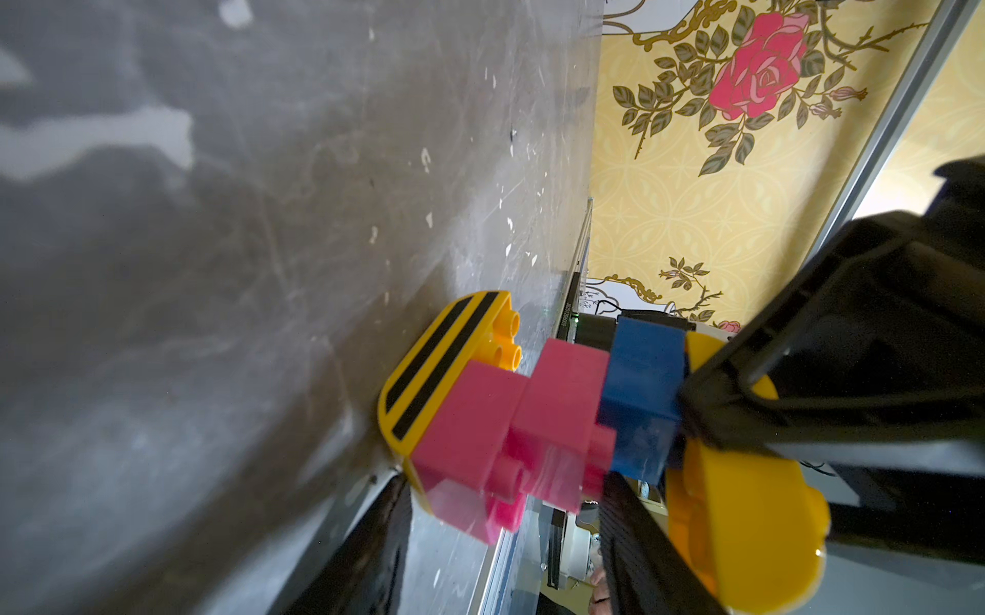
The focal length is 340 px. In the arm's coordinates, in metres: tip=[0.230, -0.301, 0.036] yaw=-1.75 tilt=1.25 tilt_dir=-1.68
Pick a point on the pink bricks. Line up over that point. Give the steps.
Pink bricks: pixel (559, 405)
Going straight down, the gripper lands at: (495, 492)
Error right in the image ≈ 0.008 m
Error up in the image ≈ 0.025 m
Image right, in the arm's axes = (cos(yaw), sin(yaw)) = (cos(-1.75), sin(-1.75)) = (-0.178, -0.984)
Image up, in the arm's axes = (-sin(yaw), cos(yaw)) = (0.984, -0.178)
Move = error right × image right + error up × image up = 0.008 × (-0.178, -0.984) + 0.025 × (0.984, -0.178) = (0.023, -0.012) m
Target = tip + move = (0.230, -0.301) + (0.023, -0.012) = (0.253, -0.313) m
Distance to move = √(0.023² + (-0.012)²) = 0.026 m
Lined up already (within 0.02 m)? 0.026 ≥ 0.02, so no
